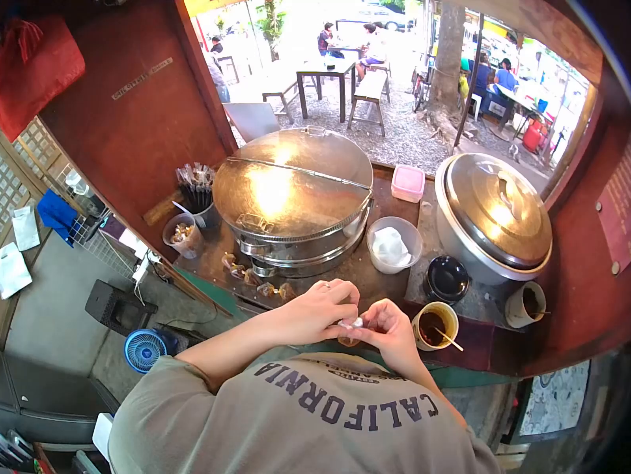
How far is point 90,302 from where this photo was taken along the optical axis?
1145 millimetres

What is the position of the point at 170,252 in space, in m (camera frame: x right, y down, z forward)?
(-0.447, 0.045, 0.657)

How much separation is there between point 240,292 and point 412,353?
18.49 inches

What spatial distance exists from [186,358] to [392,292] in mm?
504

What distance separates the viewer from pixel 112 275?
1.348m

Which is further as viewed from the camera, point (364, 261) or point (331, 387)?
point (364, 261)

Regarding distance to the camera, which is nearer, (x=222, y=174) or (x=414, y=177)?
(x=222, y=174)

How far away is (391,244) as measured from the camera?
0.655 meters

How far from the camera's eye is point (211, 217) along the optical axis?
746mm

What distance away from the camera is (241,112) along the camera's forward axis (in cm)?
73.4

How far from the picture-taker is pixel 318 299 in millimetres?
337

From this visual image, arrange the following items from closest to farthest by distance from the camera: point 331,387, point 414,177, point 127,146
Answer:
point 331,387 → point 127,146 → point 414,177

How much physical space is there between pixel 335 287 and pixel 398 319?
0.111m

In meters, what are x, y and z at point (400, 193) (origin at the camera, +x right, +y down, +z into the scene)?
(0.277, -0.142, 0.746)

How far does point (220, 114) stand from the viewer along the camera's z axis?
0.730m

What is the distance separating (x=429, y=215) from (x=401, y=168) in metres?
0.198

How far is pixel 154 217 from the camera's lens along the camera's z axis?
594 mm

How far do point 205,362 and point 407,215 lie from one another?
2.192ft

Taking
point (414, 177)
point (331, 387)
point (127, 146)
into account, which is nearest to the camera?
point (331, 387)

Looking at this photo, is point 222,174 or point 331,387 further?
point 222,174

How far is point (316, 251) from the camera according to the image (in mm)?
625

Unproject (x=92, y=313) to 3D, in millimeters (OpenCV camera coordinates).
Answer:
(-1537, 519, 1088)

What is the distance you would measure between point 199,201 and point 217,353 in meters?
0.525
